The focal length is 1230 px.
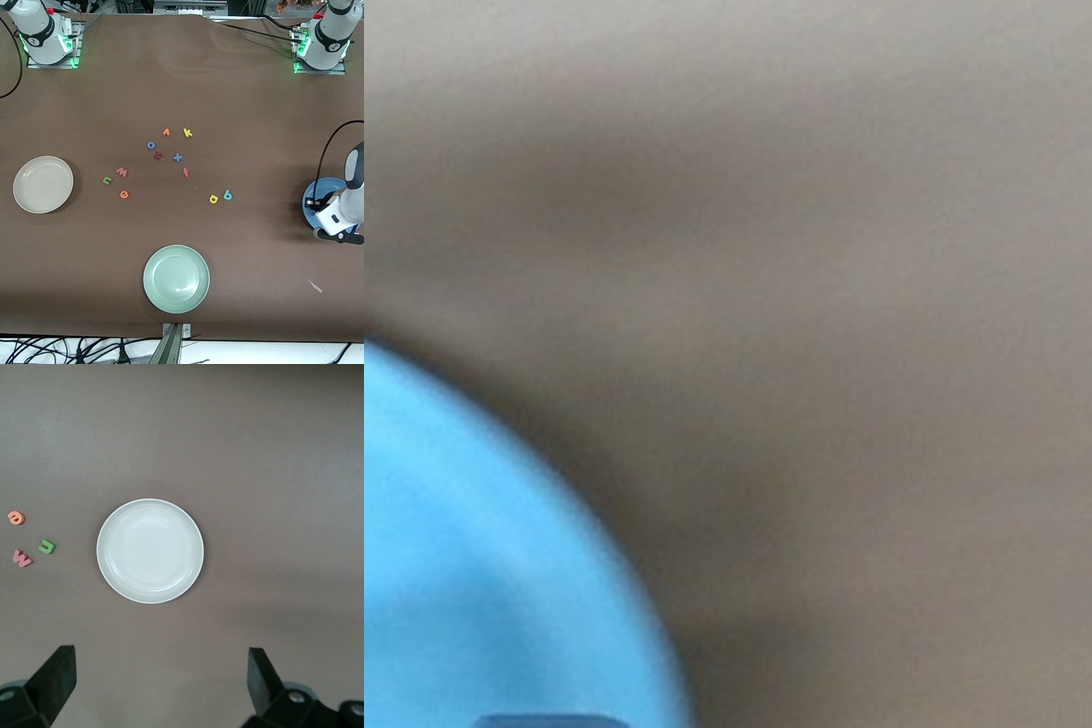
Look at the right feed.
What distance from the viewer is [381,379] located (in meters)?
0.196

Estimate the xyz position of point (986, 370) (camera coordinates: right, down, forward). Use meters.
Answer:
(0.048, 0.002, 0.235)

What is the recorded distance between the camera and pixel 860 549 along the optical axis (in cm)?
24.0

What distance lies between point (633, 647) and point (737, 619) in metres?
0.033

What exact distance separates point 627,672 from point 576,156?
9.2 centimetres

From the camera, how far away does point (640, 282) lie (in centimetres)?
22.0

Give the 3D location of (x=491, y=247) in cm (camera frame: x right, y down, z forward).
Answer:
(-4.2, -2.0, 21.5)

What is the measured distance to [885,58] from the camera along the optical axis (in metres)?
0.217

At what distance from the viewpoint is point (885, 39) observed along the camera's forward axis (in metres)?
0.216

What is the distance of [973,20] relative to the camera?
8.58 inches

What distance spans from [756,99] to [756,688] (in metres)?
0.115

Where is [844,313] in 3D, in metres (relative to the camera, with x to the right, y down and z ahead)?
(0.021, -0.009, 0.228)

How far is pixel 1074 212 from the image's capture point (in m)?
0.229

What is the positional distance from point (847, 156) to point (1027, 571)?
0.091 m

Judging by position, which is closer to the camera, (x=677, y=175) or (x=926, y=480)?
(x=677, y=175)

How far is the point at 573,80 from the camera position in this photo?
210mm

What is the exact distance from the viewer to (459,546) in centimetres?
21.5

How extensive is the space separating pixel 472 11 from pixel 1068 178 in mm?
109

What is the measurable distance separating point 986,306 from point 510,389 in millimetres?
89
